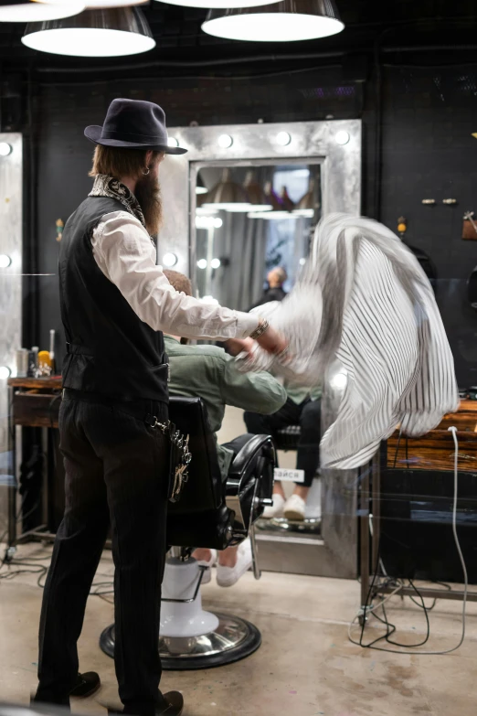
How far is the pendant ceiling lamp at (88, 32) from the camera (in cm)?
258.6
